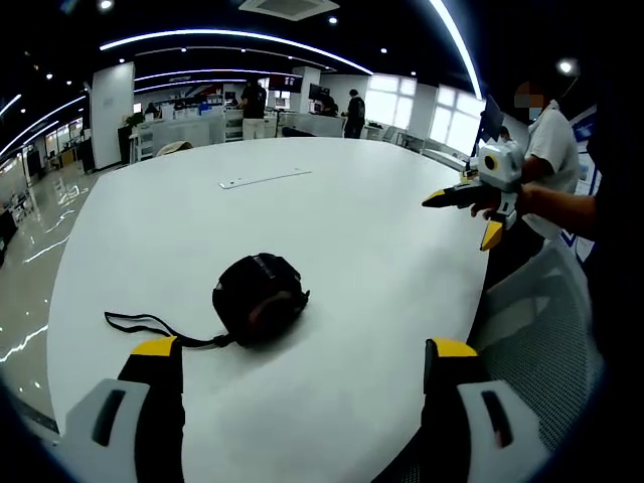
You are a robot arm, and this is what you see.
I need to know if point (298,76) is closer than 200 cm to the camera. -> No.
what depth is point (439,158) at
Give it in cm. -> Around 300.1 cm.
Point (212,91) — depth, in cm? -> Around 441.5 cm.
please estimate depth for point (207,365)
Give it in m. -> Around 0.170 m.
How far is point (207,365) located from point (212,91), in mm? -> Around 6795 mm.
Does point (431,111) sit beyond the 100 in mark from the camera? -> Yes.
